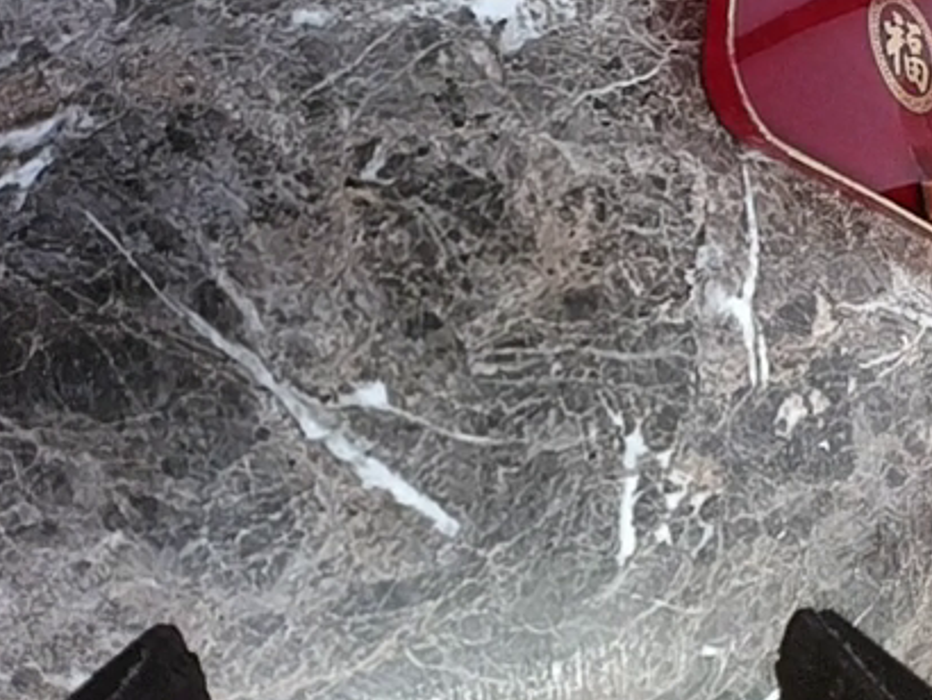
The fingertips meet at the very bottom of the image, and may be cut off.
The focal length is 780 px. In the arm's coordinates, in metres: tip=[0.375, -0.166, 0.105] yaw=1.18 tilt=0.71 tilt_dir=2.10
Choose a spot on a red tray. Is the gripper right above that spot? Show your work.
Red tray: pixel (874, 48)
Where the gripper would land: (315, 532)
Gap right in the image ~ 0.218 m
Gap up in the image ~ 0.158 m
Image right, in the arm's axes = (cos(yaw), sin(yaw)) = (cos(1.18), sin(1.18)) = (0.381, 0.925)
Image up, in the arm's axes = (-sin(yaw), cos(yaw)) = (-0.925, 0.381)
Move = gap right * image right + gap up * image up = 0.218 * (0.381, 0.925) + 0.158 * (-0.925, 0.381) = (-0.063, 0.262) m
New position = tip + move = (0.375, -0.166) + (-0.063, 0.262) = (0.312, 0.096) m
Length of the move = sqrt((-0.063)**2 + 0.262**2) = 0.269 m
Lined up (within 0.02 m)? 0.269 >= 0.02, so no
